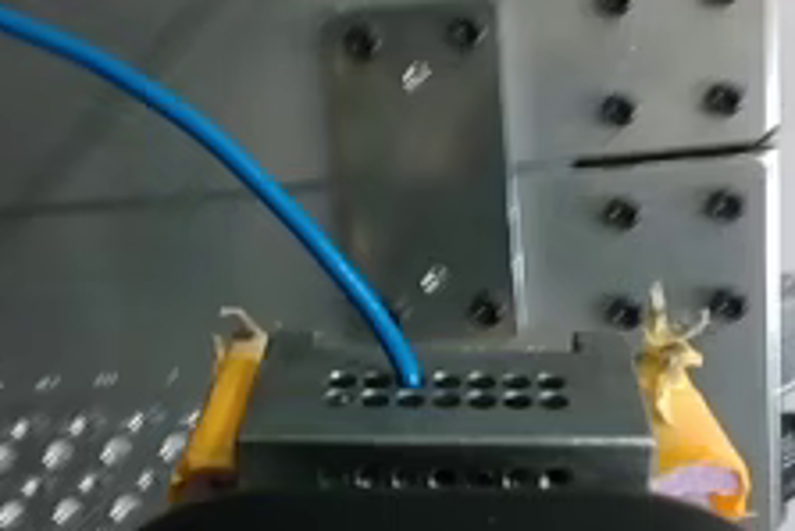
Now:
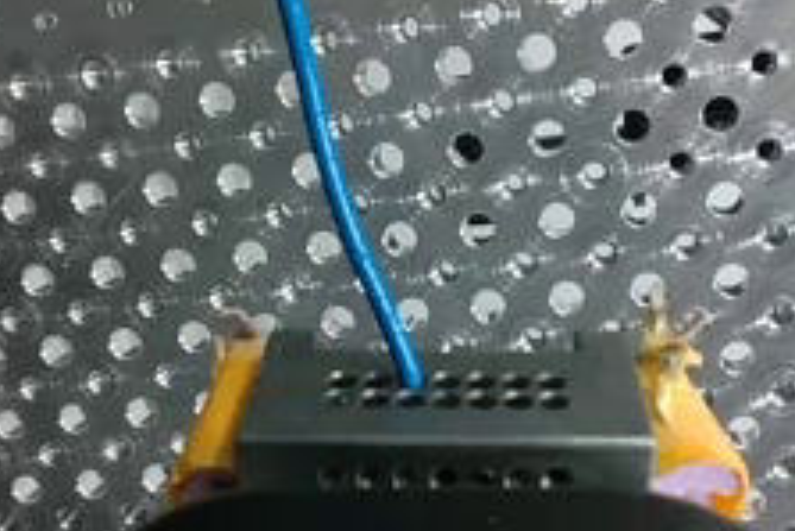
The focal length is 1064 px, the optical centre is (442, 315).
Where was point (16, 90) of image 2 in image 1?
[19, 426]
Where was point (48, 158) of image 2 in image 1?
[40, 476]
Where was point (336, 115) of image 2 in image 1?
hidden
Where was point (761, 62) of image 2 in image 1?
hidden
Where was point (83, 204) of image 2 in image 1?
[65, 511]
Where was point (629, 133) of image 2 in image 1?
hidden
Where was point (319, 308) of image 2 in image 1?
out of view
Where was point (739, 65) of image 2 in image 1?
hidden
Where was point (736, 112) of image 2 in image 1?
hidden
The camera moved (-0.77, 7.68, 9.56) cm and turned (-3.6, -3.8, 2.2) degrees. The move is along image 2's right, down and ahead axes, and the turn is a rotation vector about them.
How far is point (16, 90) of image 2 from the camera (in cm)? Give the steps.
Same point in image 1: (19, 426)
Lens distortion: small
Corrected for the turn = (19, 426) rotated by (3.6, 3.8, -2.2) degrees = (104, 371)
Shift in y = 371 − 90 = 281 px
Pixels from centre = 371 − 315 = 56 px
Depth = (focal length × move down − pixels from centre × move ahead) / shift = (1064 × 7.68 − 56 × 9.56) / 281 = (8171.52 − 535.36) / 281 = 7636.16 / 281 = 27.2 cm
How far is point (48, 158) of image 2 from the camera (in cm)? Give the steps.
Same point in image 1: (40, 476)
Lens distortion: small
Corrected for the turn = (40, 476) rotated by (3.6, 3.8, -2.2) degrees = (127, 419)
Shift in y = 419 − 158 = 261 px
Pixels from centre = 419 − 315 = 104 px
Depth = (focal length × move down − pixels from centre × move ahead) / shift = (1064 × 7.68 − 104 × 9.56) / 261 = (8171.52 − 994.24) / 261 = 7177.28 / 261 = 27.5 cm
